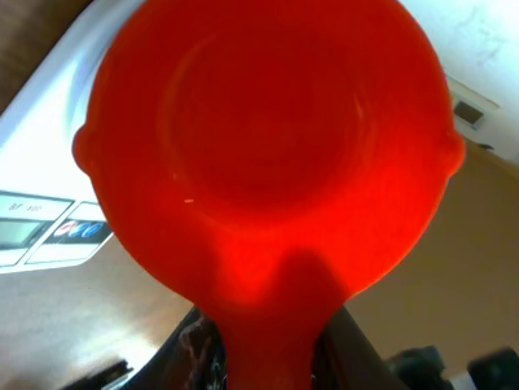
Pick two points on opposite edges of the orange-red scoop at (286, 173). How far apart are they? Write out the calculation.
Physical size ≈ 7.1 cm
Endpoints: (111, 46), (401, 257)
Size in the image = sqrt((401 - 111)^2 + (257 - 46)^2) = 359 px
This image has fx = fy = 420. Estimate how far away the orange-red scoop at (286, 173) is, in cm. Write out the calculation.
Distance from the camera = focal length * physical size / size in the image = 420 * 7.1 / 359 = 8.3 cm
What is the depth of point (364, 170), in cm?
8.8
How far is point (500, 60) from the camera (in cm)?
66.5
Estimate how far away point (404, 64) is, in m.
0.083
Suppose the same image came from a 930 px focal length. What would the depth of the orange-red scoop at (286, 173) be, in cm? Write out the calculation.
Distance from the camera = focal length * physical size / size in the image = 930 * 7.1 / 359 = 18.4 cm
